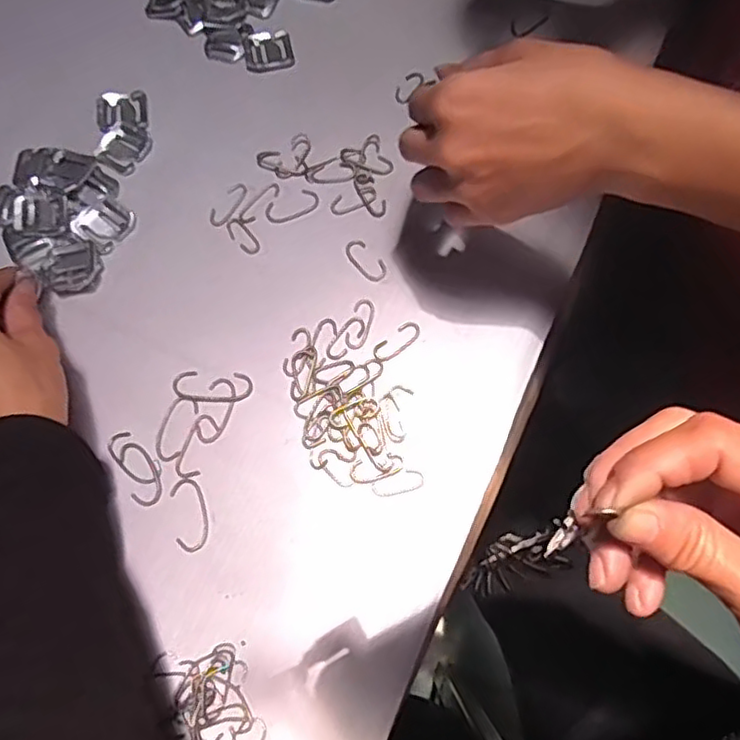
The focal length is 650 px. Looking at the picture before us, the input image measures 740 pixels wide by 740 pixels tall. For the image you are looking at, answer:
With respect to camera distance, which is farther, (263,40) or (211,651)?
(263,40)

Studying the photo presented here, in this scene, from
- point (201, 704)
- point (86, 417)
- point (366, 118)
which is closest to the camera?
point (201, 704)

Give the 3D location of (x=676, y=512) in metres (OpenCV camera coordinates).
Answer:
(0.098, 0.045, 0.208)

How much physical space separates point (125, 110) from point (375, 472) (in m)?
0.311

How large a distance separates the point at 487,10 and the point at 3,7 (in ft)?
1.192

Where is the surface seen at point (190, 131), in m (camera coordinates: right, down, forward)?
(-0.126, -0.167, 0.456)

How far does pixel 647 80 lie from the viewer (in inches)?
9.97

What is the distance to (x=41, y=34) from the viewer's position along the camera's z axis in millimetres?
485

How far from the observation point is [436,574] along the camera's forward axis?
355 mm

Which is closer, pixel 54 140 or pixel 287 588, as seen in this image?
pixel 287 588

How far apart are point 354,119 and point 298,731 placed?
0.380 metres

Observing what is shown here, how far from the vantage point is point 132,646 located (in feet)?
1.094

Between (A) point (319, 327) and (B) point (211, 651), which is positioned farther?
(A) point (319, 327)

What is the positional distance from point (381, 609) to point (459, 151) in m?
0.237

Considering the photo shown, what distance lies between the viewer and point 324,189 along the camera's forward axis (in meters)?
0.436

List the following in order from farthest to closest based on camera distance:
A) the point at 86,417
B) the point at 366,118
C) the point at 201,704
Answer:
the point at 366,118, the point at 86,417, the point at 201,704

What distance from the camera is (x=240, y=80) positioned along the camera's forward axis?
0.467 metres

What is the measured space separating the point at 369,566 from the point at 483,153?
222 millimetres

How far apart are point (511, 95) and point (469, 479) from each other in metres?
0.205

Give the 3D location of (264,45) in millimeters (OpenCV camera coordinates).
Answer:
(-77, -236, 474)

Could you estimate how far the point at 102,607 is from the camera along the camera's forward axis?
0.315 metres

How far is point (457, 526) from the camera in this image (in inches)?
14.33

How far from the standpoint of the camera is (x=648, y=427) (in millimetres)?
222
